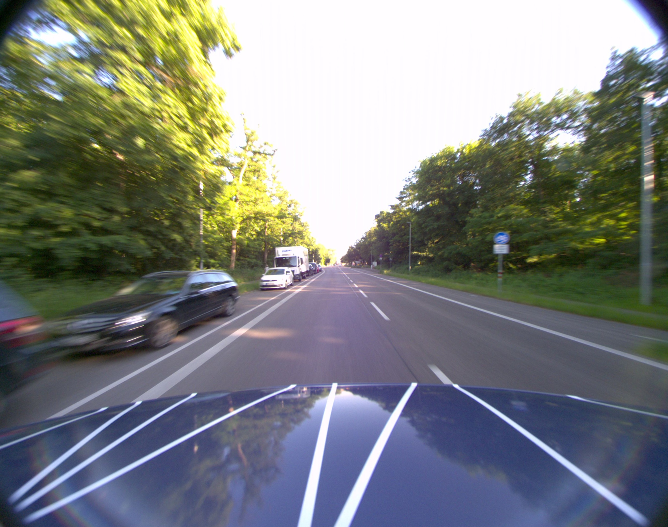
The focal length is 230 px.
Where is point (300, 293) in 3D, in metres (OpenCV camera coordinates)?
(-2.01, 1.58, 13.49)

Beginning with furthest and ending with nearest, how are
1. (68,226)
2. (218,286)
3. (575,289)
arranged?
(575,289)
(68,226)
(218,286)

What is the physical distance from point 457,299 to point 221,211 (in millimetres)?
18480

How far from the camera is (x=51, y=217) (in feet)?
27.4

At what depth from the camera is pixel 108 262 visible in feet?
32.8

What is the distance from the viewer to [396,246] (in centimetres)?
4923

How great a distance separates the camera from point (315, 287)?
16510mm

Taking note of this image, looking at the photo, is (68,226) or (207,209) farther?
(207,209)

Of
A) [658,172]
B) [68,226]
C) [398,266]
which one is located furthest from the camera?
[398,266]

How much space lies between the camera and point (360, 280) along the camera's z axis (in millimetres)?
21787

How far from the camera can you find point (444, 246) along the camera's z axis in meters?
29.1

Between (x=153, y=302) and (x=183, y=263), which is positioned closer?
(x=153, y=302)

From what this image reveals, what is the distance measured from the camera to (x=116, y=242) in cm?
965

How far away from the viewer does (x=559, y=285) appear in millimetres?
13323

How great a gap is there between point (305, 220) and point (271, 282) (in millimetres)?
52683

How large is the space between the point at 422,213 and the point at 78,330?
29968 mm

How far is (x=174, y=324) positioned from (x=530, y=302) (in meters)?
12.4

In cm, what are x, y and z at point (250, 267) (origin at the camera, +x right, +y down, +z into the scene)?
(-1145, 23, 3162)

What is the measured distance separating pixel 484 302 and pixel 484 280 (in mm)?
11143

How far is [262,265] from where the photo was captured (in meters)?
38.2

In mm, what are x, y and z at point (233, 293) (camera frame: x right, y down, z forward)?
(-3338, 903, 7672)

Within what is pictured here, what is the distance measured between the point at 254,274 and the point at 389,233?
113 ft

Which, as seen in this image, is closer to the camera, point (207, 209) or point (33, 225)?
point (33, 225)
